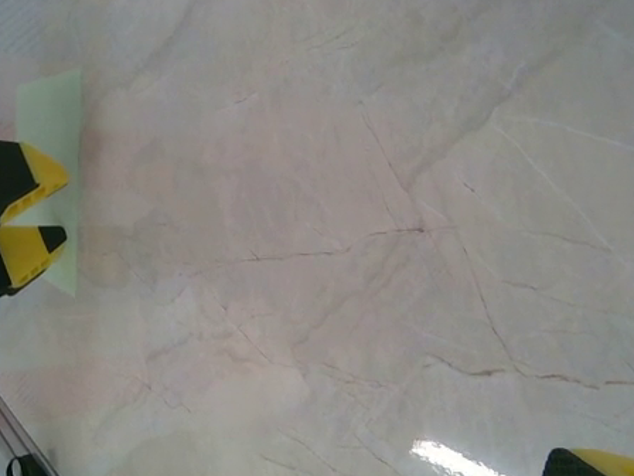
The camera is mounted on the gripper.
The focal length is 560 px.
nearer to lens (pixel column 470, row 34 / pixel column 70, row 397) = pixel column 470, row 34
pixel column 379, row 301–pixel column 271, row 30 distance (centimeters) = 13.8
depth reading for pixel column 552, row 14 (centimeters) = 17.2
pixel column 70, row 397 to pixel column 470, row 34 dist (centimeters) = 44.2
pixel column 271, row 30 depth (from camera) (centimeters) = 26.4
pixel column 586, row 119 distance to camera (centimeters) = 16.5
distance camera to pixel column 498, row 428 (centimeters) = 18.3
